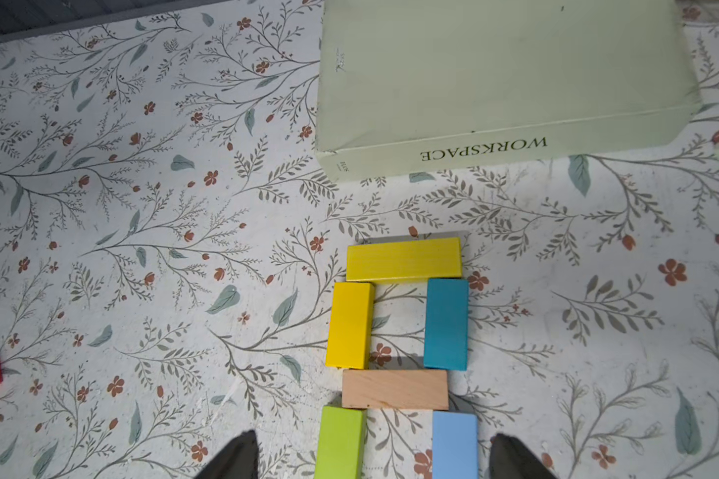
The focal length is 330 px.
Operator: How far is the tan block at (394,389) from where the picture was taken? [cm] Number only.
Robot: 23.5
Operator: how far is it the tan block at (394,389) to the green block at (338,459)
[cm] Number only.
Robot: 5.9
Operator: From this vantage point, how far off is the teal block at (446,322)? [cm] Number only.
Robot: 24.0
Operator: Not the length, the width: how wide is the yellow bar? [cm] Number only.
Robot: 3.1
